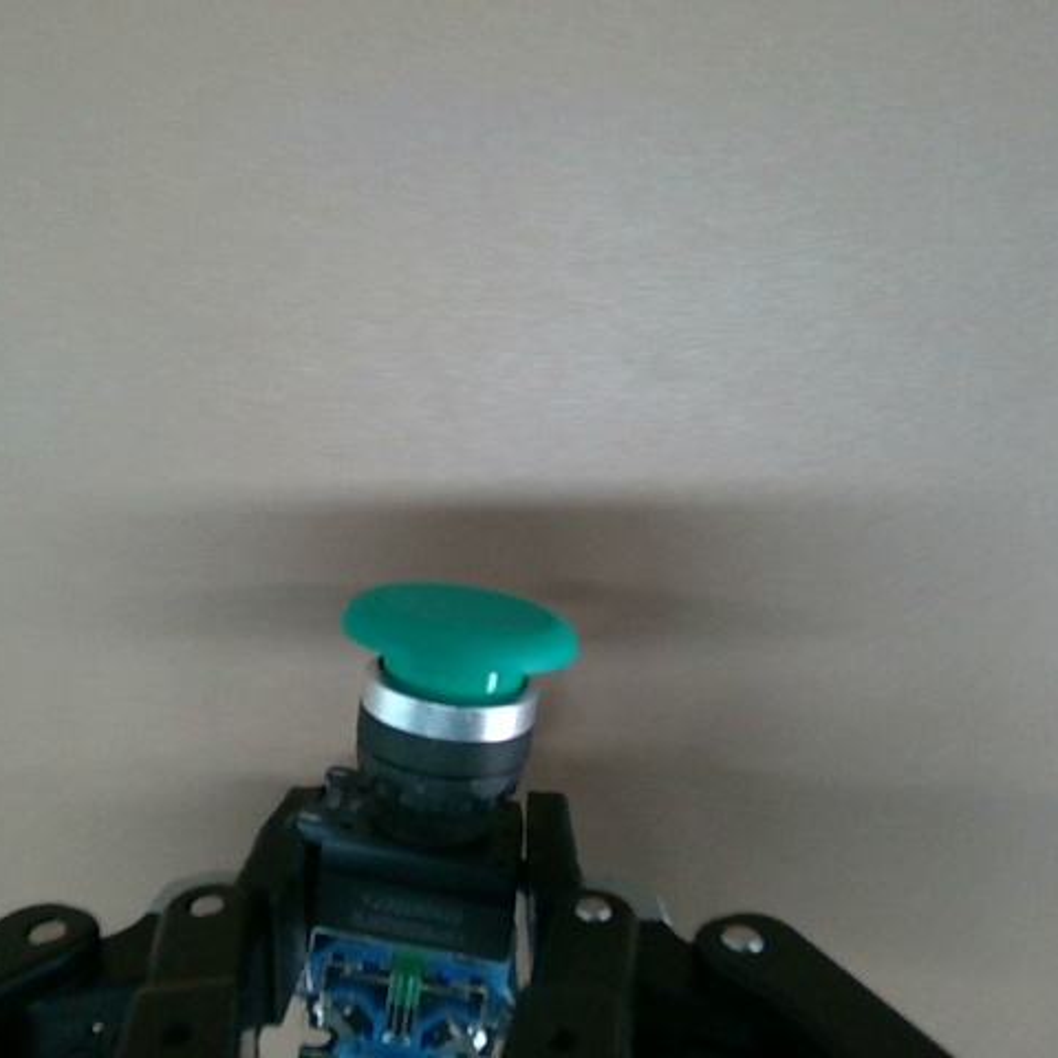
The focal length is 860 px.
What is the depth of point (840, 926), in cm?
17.8
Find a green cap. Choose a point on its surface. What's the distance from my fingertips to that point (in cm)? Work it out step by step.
Where the fingertips would meet: pixel (429, 843), depth ≈ 16.4 cm
Green cap: pixel (459, 644), depth ≈ 13.4 cm
Ahead = object depth - fingertip depth = 13.4 - 16.4 = -3.0 cm
Right of the fingertips ≈ 0.7 cm
Down from the fingertips ≈ -4.2 cm
Total distance = √(ahead² + right² + down²) = √((-3.0)² + 0.7² + (-4.2)²) = 5.2 cm
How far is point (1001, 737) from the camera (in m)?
0.17
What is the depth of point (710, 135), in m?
0.17
